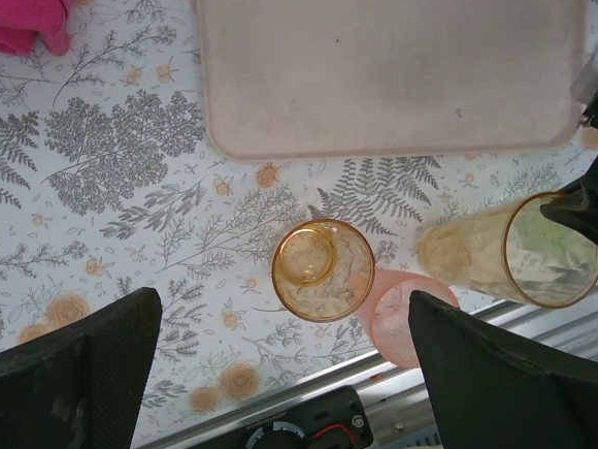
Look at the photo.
Which way along the image's horizontal axis does the magenta cloth seen at (2, 24) need to go to meet the matte beige tray seen at (311, 77)? Reply with left or right. -> right
Say the robot moves its gripper 500 millimeters forward in the direction it's pointing. Would the fingertips end up past where they'd be level with the matte beige tray seen at (311, 77)? -> yes
